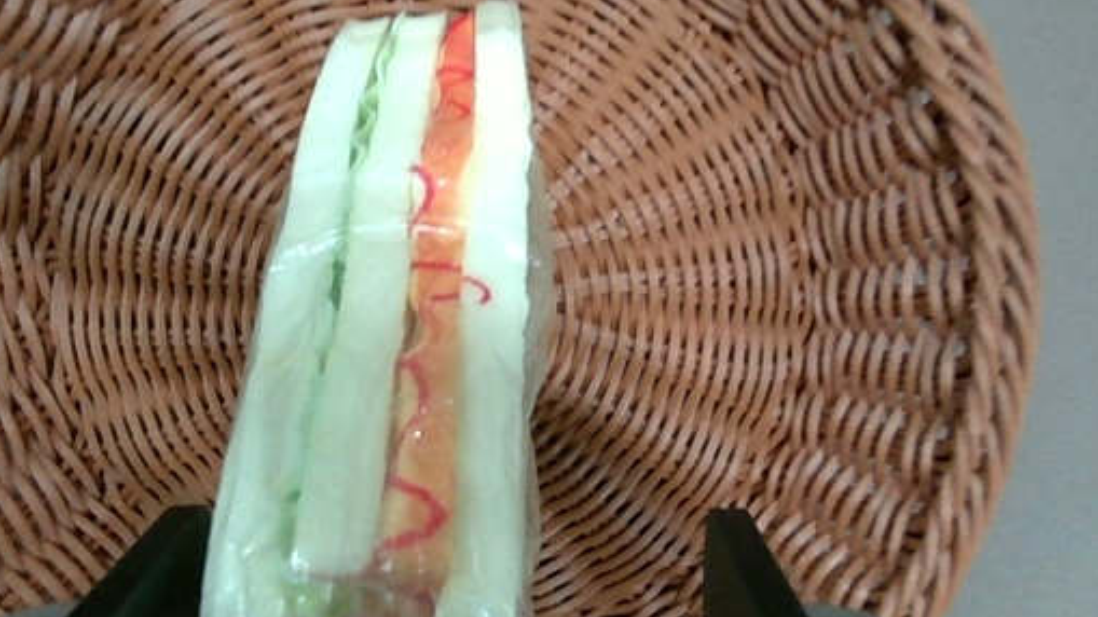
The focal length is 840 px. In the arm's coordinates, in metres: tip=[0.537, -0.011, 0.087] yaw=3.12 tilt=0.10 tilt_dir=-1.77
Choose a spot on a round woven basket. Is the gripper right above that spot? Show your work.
Round woven basket: at (87, 20)
Going straight down, the gripper lands at: (465, 520)
Gap right in the picture ~ -0.100 m
Gap up in the picture ~ 0.110 m
Picture right, in the arm's axes = (cos(yaw), sin(yaw)) = (cos(3.12), sin(3.12)) = (-1.000, 0.022)
Picture up, in the arm's axes = (-sin(yaw), cos(yaw)) = (-0.022, -1.000)
Move = gap right * picture right + gap up * picture up = -0.100 * (-1.000, 0.022) + 0.110 * (-0.022, -1.000) = (0.098, -0.112) m
Goal = tip + move = (0.537, -0.011) + (0.098, -0.112) = (0.635, -0.123) m
Length of the move = sqrt(0.098**2 + (-0.112)**2) = 0.149 m
Lined up (within 0.02 m)? 0.149 >= 0.02, so no
